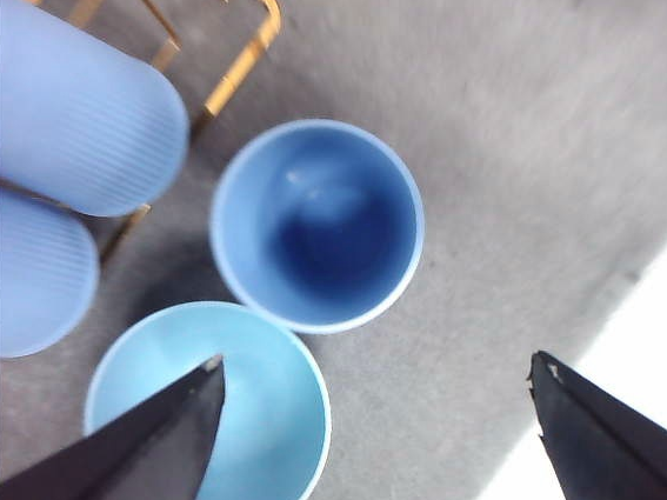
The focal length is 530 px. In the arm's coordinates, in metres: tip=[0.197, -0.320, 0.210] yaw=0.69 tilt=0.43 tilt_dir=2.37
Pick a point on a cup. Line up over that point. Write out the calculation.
Cup: at (318, 225)
Going straight down, the gripper lands at: (398, 316)
Gap right in the picture ≈ -0.047 m
Gap up in the picture ≈ 0.054 m
Picture right, in the arm's axes = (cos(yaw), sin(yaw)) = (cos(0.69), sin(0.69)) = (0.771, 0.637)
Picture up, in the arm's axes = (-sin(yaw), cos(yaw)) = (-0.637, 0.771)
Move = gap right · picture right + gap up · picture up = -0.047 · (0.771, 0.637) + 0.054 · (-0.637, 0.771) = (-0.071, 0.012) m
Goal = tip + move = (0.197, -0.320) + (-0.071, 0.012) = (0.126, -0.308) m
Distance to move = √((-0.071)² + 0.012²) = 0.072 m
Already lined up (within 0.02 m)? 0.072 ≥ 0.02, so no
